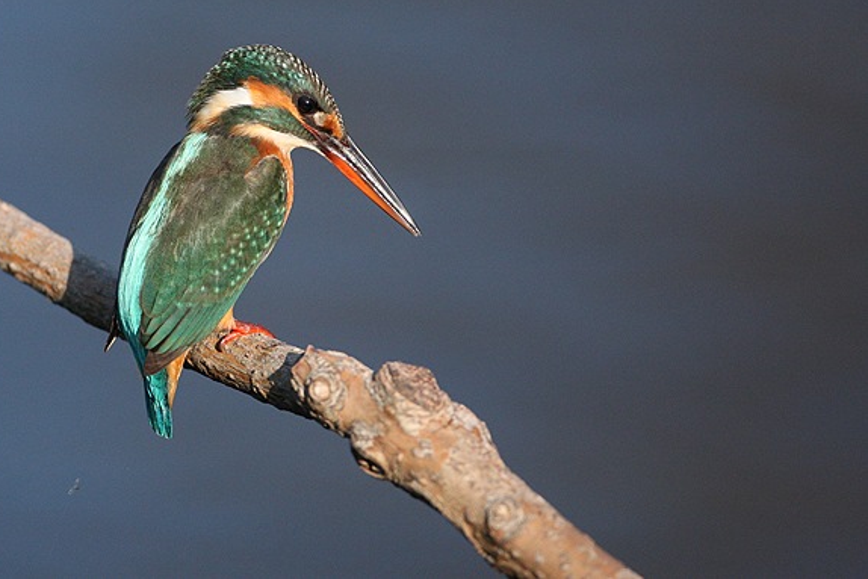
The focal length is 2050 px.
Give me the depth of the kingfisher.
around 0.576 metres

